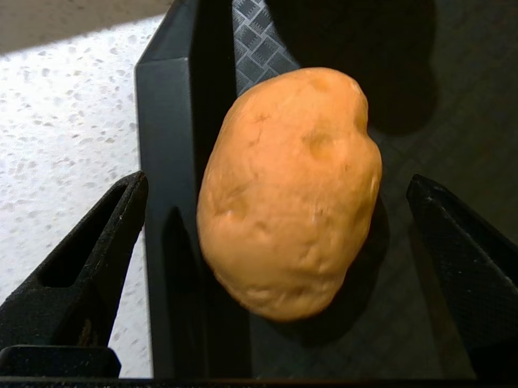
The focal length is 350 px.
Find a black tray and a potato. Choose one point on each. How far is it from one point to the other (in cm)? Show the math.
Black tray: at (471, 69), depth ≈ 15.2 cm
Potato: at (288, 193), depth ≈ 10.9 cm
Difference in the image plane ≈ 10.1 cm
Depth difference = 15.2 - 10.9 = 4.3 cm
Distance = √(difference in the image plane² + depth difference²) = √(10.1² + 4.3²) = 11.0 cm
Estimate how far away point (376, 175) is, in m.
0.117
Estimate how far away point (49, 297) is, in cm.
7.3
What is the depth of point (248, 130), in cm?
11.5
